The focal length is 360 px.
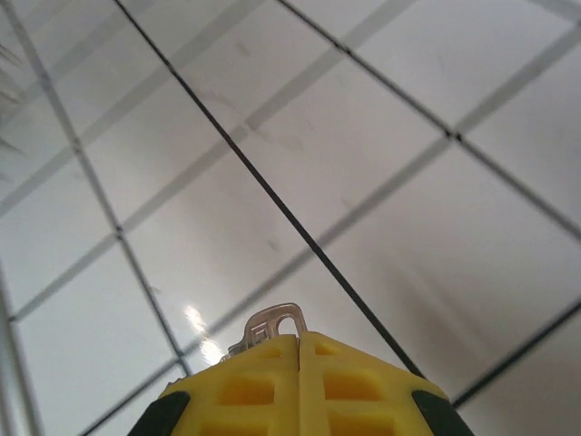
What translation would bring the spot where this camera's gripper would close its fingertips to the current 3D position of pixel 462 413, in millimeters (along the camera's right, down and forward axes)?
(74, 50, 64)

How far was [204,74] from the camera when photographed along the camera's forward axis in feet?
0.90

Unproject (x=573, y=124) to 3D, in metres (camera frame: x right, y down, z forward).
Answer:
(0.147, -0.050, 0.184)

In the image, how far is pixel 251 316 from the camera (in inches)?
7.85

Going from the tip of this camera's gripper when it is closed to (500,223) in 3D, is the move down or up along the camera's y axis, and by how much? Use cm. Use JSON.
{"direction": "up", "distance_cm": 3.3}

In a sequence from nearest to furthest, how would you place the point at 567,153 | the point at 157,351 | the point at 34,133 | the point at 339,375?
the point at 339,375
the point at 567,153
the point at 157,351
the point at 34,133

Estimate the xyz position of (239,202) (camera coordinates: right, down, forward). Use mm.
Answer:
(-32, -12, 227)

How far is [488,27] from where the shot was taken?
8.53 inches

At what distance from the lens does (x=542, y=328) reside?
159 mm

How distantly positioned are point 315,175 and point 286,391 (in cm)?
16.5

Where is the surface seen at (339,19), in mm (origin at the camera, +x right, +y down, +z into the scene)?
(35, -144, 254)

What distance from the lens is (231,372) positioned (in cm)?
7.1

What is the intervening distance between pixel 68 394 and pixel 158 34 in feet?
0.94

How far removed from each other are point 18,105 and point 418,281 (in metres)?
0.38

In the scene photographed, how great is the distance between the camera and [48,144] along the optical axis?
303 mm

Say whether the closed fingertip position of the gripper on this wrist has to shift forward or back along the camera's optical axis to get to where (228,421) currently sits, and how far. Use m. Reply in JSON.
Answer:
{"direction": "back", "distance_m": 0.035}

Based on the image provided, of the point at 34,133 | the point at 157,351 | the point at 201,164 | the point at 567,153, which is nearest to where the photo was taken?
the point at 567,153

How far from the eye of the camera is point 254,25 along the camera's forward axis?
27.7 cm

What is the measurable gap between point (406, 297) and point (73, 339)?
209mm

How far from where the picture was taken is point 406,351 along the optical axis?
0.563 ft

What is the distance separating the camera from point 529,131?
189 millimetres

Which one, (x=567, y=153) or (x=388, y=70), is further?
(x=388, y=70)

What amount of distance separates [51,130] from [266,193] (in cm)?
22.0

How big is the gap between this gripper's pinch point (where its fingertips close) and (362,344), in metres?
0.10

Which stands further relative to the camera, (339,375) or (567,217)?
(567,217)

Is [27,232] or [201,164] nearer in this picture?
[201,164]

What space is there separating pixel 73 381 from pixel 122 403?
0.133 feet
